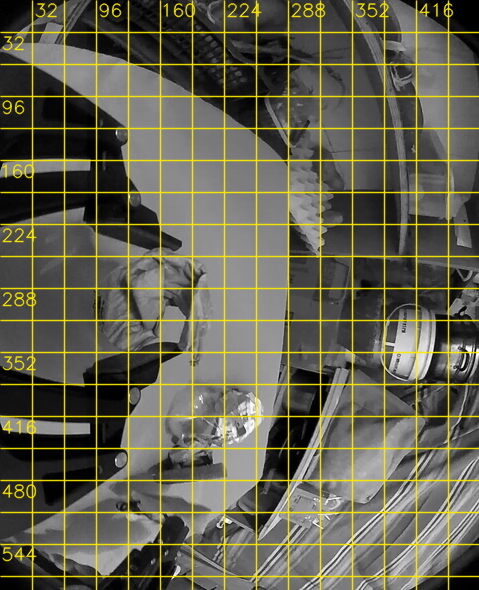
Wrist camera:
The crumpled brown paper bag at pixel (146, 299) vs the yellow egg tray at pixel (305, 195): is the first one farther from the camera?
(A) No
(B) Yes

(A)

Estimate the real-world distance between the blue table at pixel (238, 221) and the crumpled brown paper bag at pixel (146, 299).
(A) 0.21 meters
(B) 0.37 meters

(A)

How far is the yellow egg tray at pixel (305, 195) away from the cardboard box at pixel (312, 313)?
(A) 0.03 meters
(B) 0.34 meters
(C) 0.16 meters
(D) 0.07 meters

(B)

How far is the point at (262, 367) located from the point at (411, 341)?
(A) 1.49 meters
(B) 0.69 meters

(B)

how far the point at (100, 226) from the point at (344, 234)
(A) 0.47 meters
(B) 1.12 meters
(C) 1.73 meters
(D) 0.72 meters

(D)

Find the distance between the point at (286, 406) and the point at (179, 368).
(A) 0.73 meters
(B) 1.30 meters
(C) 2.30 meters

(A)

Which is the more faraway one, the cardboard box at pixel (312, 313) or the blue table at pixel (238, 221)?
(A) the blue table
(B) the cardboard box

(B)

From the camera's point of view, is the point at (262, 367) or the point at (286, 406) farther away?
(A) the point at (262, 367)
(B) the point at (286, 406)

(B)

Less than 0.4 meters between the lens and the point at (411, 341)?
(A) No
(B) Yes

(A)

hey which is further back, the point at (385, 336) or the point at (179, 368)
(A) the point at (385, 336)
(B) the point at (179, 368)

(A)

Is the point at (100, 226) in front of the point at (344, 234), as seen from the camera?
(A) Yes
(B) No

(A)

